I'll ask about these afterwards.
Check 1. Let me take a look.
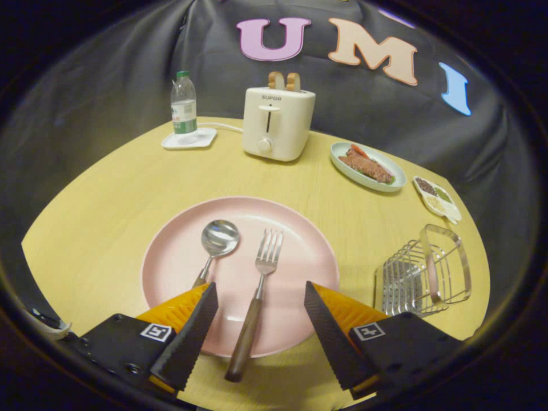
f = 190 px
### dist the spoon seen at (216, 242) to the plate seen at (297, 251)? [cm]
9.8 cm

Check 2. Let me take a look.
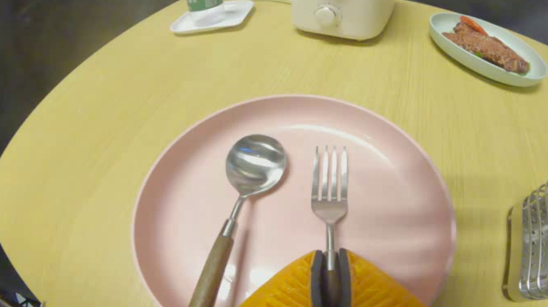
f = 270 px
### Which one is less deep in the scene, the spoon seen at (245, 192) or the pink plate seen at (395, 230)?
the pink plate

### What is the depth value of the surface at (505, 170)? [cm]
17.1 cm

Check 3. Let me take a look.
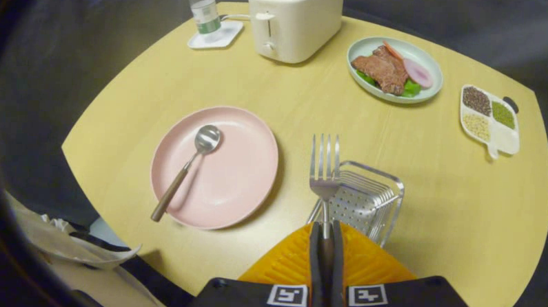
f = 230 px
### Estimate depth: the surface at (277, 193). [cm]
31.3 cm

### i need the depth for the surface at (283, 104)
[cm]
38.2 cm

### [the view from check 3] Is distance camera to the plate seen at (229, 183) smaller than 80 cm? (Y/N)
Y

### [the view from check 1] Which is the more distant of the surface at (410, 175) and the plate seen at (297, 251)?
the surface at (410, 175)

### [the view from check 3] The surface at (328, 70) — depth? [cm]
40.5 cm

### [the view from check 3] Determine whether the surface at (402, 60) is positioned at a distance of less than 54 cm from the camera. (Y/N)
Y

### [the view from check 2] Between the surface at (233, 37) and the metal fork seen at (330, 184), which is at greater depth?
the surface at (233, 37)

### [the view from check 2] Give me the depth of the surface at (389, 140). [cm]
18.6 cm

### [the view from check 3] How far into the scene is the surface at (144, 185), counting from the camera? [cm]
35.9 cm

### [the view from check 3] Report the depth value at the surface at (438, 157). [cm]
28.5 cm

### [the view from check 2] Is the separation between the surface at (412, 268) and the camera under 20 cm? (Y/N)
Y

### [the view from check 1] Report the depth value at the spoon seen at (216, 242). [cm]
20.8 cm

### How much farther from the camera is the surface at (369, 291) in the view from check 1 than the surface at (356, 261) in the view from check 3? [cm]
9.8 cm

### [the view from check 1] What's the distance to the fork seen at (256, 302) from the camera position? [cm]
15.6 cm

